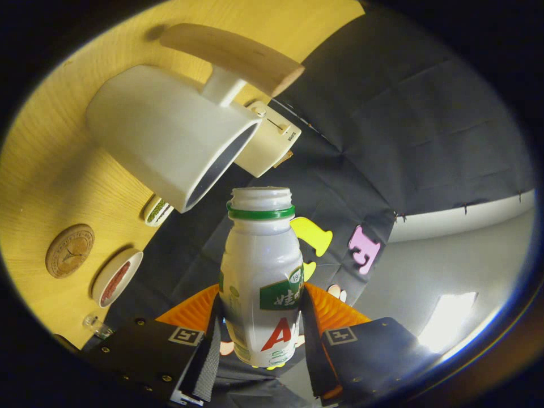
farther object (point (x=228, y=98) | point (x=306, y=192))	point (x=306, y=192)
point (x=315, y=297) vs point (x=184, y=135) depth delta	0.042 meters
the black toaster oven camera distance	not in this picture
the white plastic bottle at (x=262, y=271) → point (x=331, y=327) length	0.053 meters
